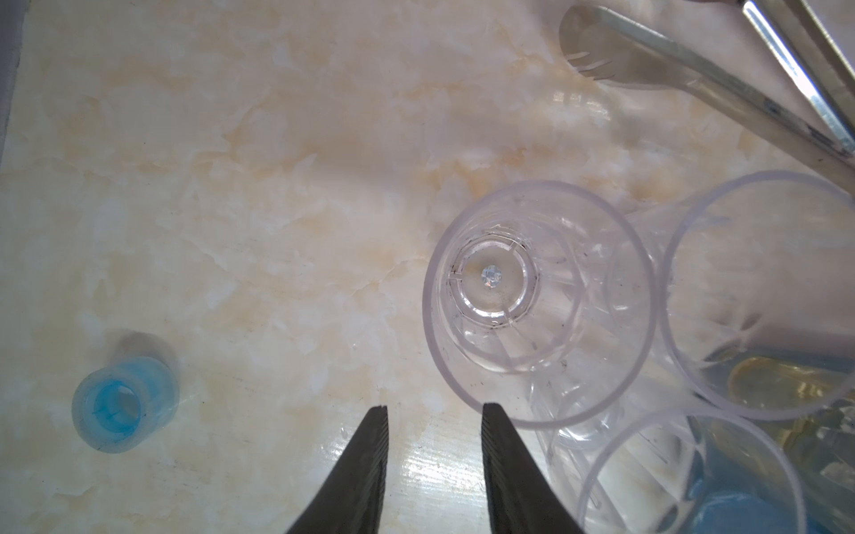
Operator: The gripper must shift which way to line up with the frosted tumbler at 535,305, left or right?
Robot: Right
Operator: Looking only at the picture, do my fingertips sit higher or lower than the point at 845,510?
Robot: Higher
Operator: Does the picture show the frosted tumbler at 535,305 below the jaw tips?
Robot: Nope
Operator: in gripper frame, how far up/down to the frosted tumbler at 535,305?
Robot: 2.7 cm down
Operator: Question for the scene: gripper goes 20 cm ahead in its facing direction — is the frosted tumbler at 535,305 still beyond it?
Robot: Nope
